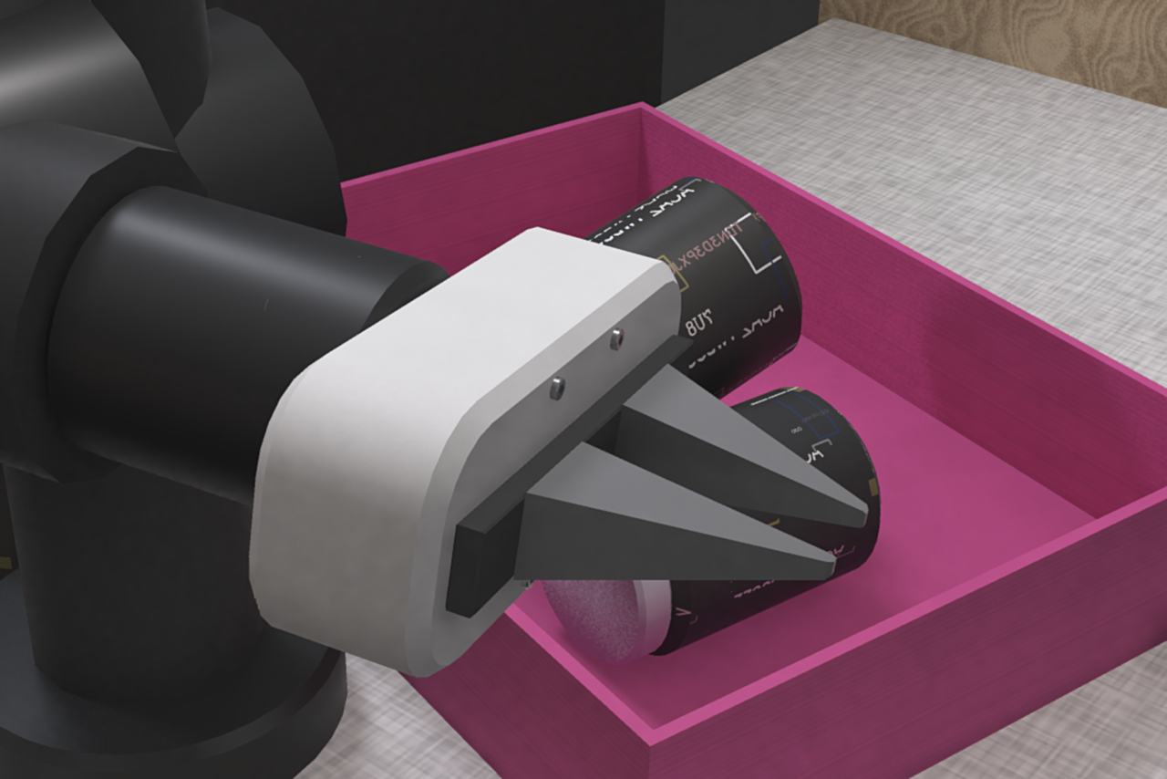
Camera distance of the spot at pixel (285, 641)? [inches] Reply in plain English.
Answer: 27.5 in, roughly.
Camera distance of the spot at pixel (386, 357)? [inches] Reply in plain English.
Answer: 15.1 in, roughly.
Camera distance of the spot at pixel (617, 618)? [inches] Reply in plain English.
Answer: 28.0 in, roughly.
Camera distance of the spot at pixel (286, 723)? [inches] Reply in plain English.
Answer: 26.3 in, roughly.
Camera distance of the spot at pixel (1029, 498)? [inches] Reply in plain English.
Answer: 33.2 in, roughly.
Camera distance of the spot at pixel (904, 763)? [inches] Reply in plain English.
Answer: 27.1 in, roughly.
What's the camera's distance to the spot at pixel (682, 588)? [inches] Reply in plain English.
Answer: It's 27.7 in away.
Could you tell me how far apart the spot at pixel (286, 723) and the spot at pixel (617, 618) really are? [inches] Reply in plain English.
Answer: Somewhere around 4.9 in.
